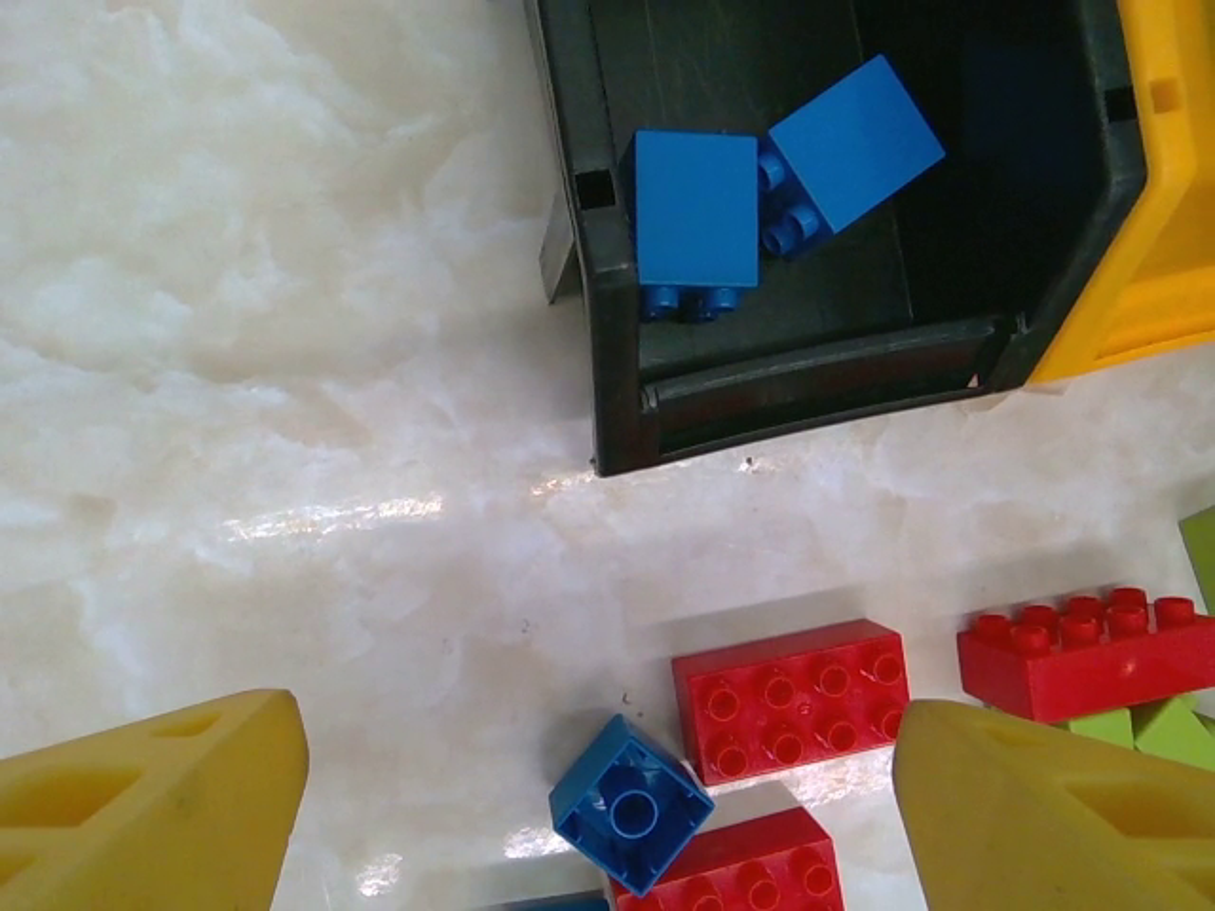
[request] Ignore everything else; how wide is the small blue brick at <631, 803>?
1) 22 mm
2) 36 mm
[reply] 2) 36 mm
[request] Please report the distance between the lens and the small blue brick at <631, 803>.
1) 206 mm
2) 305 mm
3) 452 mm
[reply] 1) 206 mm
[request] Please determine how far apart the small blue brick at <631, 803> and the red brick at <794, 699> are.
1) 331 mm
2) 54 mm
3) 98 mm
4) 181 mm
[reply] 2) 54 mm
